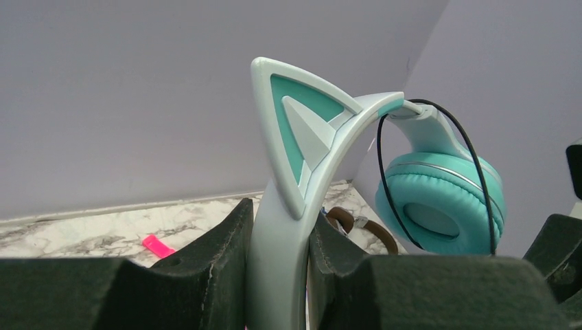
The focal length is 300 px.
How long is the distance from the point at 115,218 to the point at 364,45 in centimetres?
66.2

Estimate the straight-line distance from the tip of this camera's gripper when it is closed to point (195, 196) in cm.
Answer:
64.4

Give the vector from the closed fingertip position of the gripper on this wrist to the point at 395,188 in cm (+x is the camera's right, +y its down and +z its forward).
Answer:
(7.5, -0.6, 4.9)

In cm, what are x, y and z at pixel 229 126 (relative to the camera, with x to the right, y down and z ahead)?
(-14.1, -9.0, 64.9)

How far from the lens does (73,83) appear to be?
462 mm

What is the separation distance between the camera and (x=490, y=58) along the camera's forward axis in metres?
0.635

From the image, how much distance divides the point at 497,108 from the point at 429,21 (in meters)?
0.259

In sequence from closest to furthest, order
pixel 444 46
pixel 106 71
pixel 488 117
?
pixel 106 71
pixel 488 117
pixel 444 46

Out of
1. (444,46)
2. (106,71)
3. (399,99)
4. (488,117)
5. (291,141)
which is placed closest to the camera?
(291,141)

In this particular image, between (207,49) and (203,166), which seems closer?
(207,49)

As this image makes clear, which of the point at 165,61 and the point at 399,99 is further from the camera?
the point at 165,61

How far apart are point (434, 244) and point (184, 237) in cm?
55.7

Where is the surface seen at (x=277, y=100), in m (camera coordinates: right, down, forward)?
(-0.006, -0.023, 0.101)

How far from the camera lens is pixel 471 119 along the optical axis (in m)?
0.682

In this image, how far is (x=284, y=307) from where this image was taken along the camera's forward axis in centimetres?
9.7

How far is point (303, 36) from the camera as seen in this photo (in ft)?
1.904

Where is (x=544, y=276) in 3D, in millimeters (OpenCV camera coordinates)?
(129, 56, 151)

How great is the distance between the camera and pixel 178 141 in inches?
24.35

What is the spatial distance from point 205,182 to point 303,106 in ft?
2.173

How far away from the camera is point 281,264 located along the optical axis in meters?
0.099

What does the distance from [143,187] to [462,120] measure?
0.753 m

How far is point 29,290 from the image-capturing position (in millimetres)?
31

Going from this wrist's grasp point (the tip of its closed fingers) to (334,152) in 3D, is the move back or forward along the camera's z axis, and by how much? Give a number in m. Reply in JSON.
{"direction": "back", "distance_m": 0.039}

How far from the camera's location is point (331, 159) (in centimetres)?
10.9

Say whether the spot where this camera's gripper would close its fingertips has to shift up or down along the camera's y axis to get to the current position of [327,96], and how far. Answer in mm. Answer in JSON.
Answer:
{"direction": "up", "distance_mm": 46}

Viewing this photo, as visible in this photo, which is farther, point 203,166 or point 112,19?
point 203,166

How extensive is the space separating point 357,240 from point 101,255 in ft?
1.926
